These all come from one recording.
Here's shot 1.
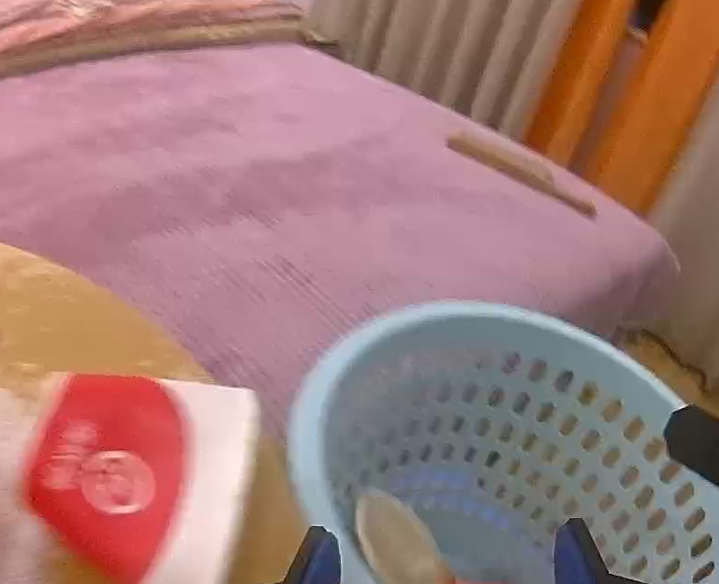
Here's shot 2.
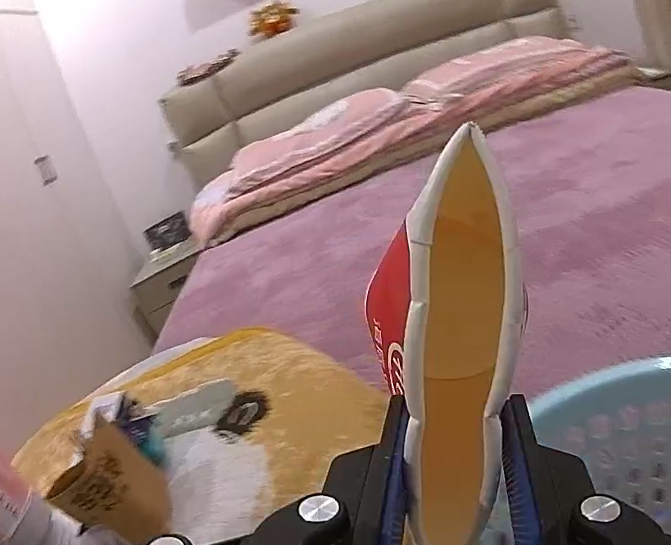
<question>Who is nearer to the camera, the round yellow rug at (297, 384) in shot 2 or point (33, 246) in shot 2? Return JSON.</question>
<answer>{"answer": "round yellow rug at (297, 384) in shot 2"}</answer>
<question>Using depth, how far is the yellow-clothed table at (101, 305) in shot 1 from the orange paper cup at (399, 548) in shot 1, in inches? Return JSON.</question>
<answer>{"answer_in": 10.0}</answer>
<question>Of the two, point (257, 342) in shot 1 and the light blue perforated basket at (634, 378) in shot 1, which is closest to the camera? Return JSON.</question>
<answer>{"answer": "light blue perforated basket at (634, 378) in shot 1"}</answer>
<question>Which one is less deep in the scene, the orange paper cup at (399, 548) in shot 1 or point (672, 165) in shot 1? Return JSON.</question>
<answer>{"answer": "orange paper cup at (399, 548) in shot 1"}</answer>
